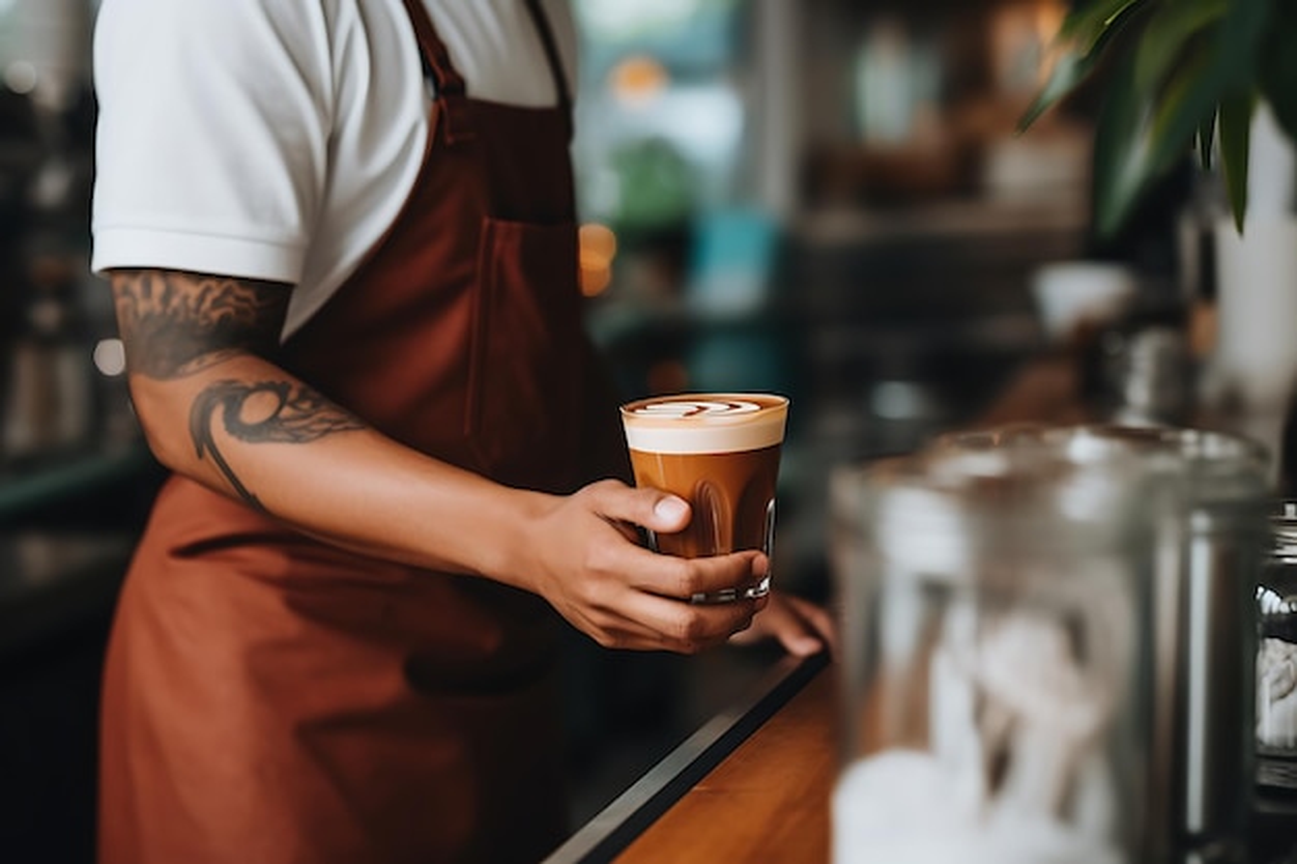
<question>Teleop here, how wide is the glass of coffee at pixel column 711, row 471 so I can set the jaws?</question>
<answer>I'd put it at 2.9 inches.</answer>
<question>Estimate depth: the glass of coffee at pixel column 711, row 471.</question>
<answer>Estimated at 44.9 inches.</answer>
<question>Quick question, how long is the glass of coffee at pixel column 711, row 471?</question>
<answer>Around 4.1 inches long.</answer>
